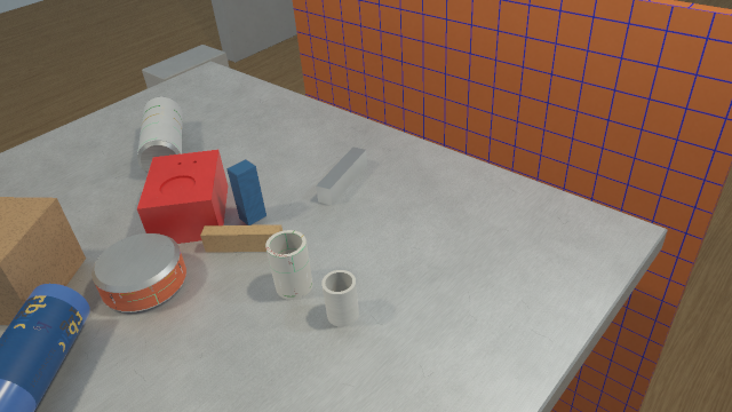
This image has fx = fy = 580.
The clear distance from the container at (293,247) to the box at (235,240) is 4 cm.
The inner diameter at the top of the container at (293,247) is 3 cm.
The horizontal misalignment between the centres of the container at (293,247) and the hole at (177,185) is 17 cm.
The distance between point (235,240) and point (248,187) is 6 cm.
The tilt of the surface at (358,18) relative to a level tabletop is 90 degrees.
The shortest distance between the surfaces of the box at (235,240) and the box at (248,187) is 3 cm.
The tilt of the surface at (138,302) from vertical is 0 degrees.
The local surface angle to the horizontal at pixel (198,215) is 90 degrees.
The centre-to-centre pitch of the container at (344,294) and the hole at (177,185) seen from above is 24 cm.
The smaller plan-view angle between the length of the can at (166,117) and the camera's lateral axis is 76 degrees.
